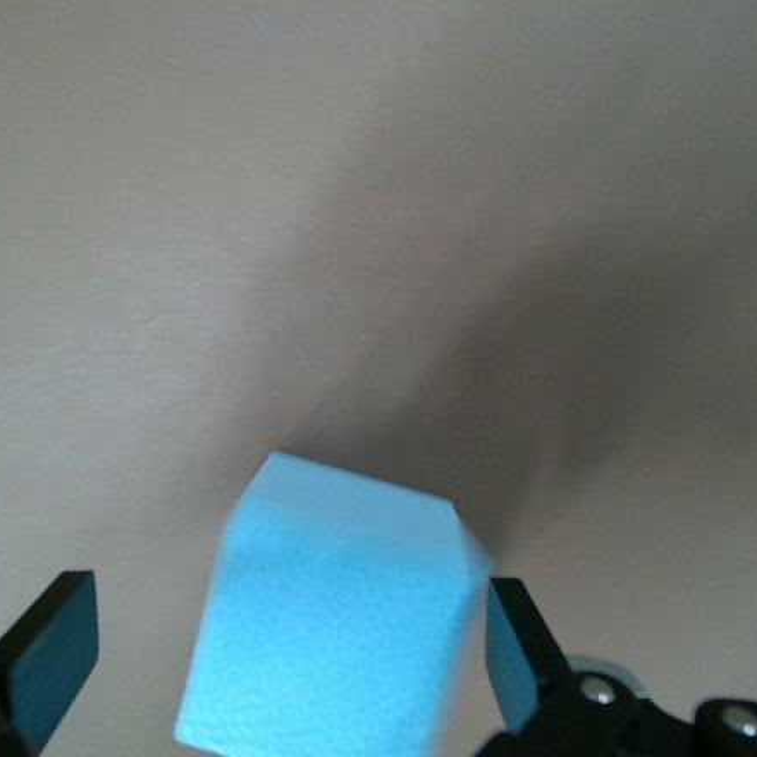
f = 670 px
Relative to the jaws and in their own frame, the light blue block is 1.3 centimetres to the right, 0.8 centimetres up and 1.2 centimetres back.
